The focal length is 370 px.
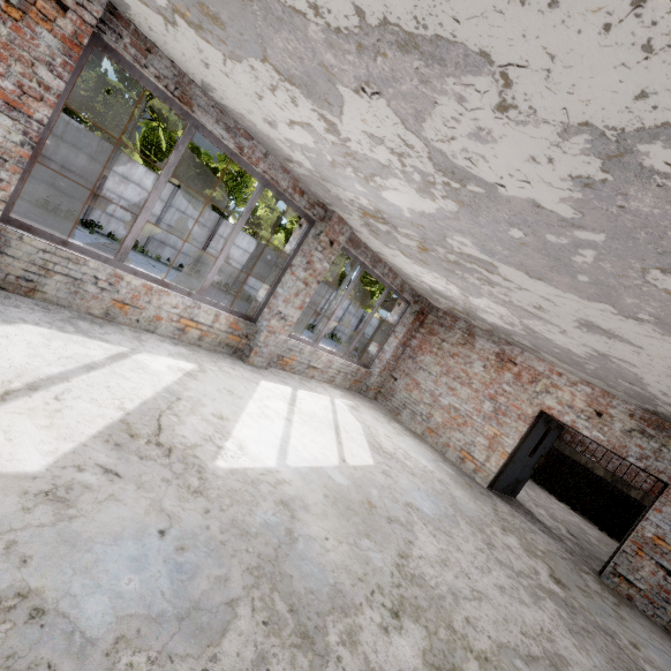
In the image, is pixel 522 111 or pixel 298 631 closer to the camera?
pixel 522 111

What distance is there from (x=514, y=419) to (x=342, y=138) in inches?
301

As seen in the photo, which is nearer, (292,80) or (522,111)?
(522,111)

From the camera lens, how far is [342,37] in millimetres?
2179

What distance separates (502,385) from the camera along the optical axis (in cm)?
906

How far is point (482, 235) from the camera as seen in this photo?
382 centimetres

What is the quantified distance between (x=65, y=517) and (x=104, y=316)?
137 inches

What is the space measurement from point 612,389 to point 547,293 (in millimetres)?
4431

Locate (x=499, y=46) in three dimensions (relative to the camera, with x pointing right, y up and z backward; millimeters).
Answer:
(731, 1290, -1671)

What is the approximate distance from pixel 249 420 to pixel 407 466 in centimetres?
341

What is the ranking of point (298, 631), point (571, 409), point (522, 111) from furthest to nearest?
point (571, 409) → point (298, 631) → point (522, 111)

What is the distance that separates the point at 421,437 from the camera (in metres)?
9.73

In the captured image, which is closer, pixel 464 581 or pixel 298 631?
pixel 298 631

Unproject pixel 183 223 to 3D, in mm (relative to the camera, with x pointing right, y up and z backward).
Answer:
(-8168, 6037, -19512)

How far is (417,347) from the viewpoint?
10497 mm

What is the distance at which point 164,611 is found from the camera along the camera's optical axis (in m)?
1.92

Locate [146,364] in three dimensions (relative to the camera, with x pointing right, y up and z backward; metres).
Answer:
(-2.30, -0.36, -4.42)

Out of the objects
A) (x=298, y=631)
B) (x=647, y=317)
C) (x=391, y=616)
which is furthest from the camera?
(x=647, y=317)

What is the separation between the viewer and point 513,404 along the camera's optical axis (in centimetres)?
882

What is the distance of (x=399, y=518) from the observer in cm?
458

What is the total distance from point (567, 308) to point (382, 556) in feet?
11.3

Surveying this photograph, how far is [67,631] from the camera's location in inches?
62.8

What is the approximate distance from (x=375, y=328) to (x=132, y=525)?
35.0 metres
